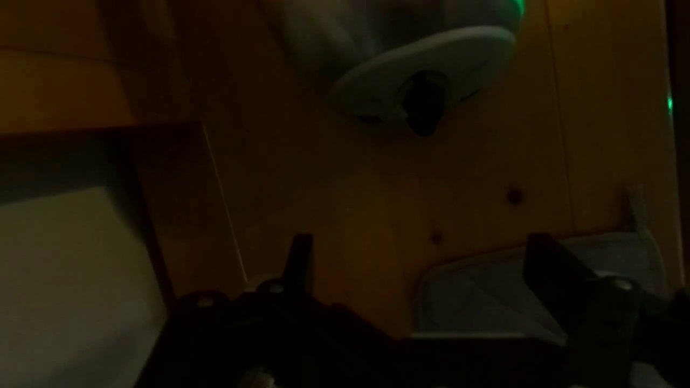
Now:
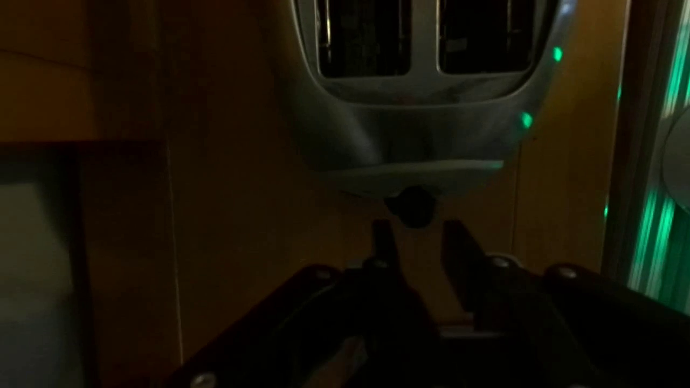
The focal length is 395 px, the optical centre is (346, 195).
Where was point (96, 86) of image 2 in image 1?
[124, 76]
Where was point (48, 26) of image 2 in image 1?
[69, 25]
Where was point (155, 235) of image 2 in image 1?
[210, 212]
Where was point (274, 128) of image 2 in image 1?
[294, 86]
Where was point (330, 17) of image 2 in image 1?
out of view
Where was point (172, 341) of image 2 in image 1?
hidden
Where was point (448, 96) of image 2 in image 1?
out of view
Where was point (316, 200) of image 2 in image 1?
[348, 147]
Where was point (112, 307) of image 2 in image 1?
[188, 285]
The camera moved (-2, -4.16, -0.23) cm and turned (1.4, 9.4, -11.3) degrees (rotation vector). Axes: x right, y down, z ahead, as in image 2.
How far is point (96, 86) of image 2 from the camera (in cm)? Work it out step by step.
Match in image 1: (124, 76)
Lens distortion: small
Corrected for the turn = (124, 76) rotated by (-1.4, -9.4, 11.3) degrees = (63, 22)
Shift in y = 22 - 86 = -64 px
Pixels from centre = 22 - 195 = -173 px
Depth = (focal length * move down - pixels from centre * move ahead) / shift = (395 * (-4.16) - (-173) * (-0.23)) / (-64) = (-1643.2 - 39.79) / (-64) = -1682.99 / (-64) = 26.3 cm
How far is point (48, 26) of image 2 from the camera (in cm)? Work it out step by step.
Match in image 1: (69, 25)
Lens distortion: small
Corrected for the turn = (69, 25) rotated by (-1.4, -9.4, 11.3) degrees = (9, -50)
Shift in y = -50 - 26 = -76 px
Pixels from centre = -50 - 195 = -245 px
Depth = (focal length * move down - pixels from centre * move ahead) / shift = (395 * (-4.16) - (-245) * (-0.23)) / (-76) = (-1643.2 - 56.35) / (-76) = -1699.55 / (-76) = 22.4 cm
